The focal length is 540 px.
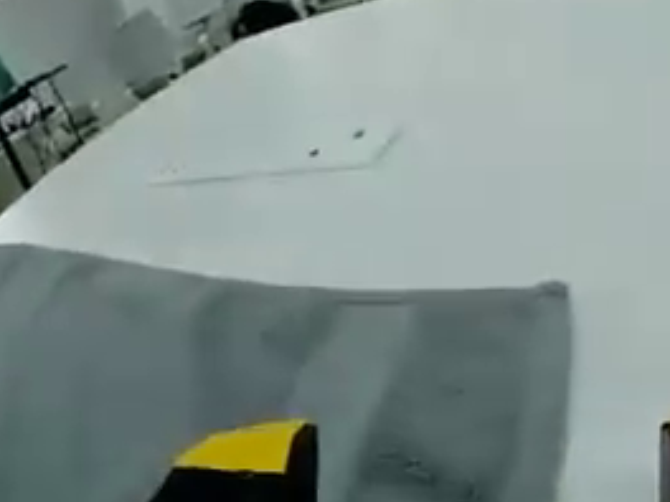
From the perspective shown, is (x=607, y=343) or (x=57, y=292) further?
(x=57, y=292)

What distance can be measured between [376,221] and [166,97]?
30.15 inches

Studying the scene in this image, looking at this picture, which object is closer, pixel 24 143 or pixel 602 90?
pixel 602 90

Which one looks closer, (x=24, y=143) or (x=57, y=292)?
(x=57, y=292)

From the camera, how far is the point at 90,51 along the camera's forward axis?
4.536 m

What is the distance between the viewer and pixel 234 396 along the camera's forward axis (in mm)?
218

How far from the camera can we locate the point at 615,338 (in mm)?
159

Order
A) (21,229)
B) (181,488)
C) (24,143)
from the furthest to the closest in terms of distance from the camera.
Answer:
(24,143)
(21,229)
(181,488)

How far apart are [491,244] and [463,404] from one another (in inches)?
3.29

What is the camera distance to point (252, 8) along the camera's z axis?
8.342 ft

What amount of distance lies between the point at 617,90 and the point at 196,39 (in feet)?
12.632

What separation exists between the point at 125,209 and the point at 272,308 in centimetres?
29.1

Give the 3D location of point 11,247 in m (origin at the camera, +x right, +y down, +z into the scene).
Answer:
(-0.404, 0.008, 0.577)

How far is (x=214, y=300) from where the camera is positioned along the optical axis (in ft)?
0.930

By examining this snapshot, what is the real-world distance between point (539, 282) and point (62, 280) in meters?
0.377

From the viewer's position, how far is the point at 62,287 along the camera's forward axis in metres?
0.396

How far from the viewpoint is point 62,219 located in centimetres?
56.4

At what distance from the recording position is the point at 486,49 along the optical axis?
44.4cm

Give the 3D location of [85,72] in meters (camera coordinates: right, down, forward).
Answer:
(-2.457, -1.555, 4.523)

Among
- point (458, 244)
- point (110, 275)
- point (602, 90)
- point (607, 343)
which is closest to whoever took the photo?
point (607, 343)

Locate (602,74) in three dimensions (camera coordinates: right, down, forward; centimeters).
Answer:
(17.6, -11.8, 31.4)

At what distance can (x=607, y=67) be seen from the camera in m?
0.321

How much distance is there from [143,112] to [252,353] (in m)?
0.778
